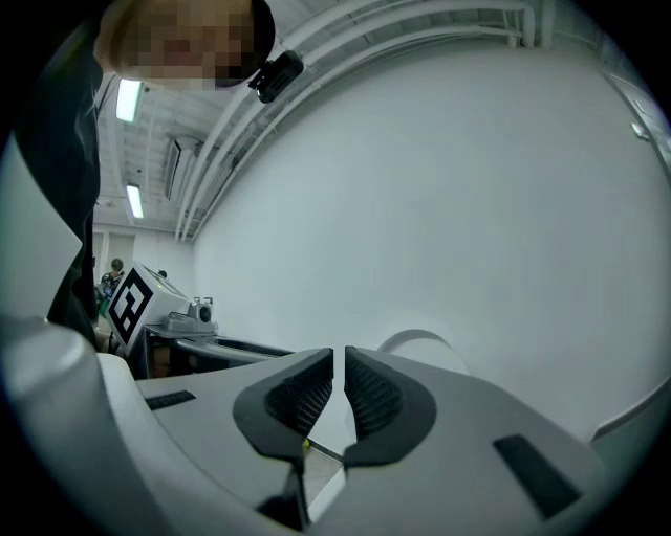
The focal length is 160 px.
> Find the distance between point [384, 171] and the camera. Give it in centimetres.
59.1 centimetres
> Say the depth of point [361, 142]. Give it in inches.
26.1 inches
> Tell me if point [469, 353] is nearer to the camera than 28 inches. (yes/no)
yes
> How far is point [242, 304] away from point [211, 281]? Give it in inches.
48.6 inches
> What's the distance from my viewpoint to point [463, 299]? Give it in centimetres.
40.7 centimetres
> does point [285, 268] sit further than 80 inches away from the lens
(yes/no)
no
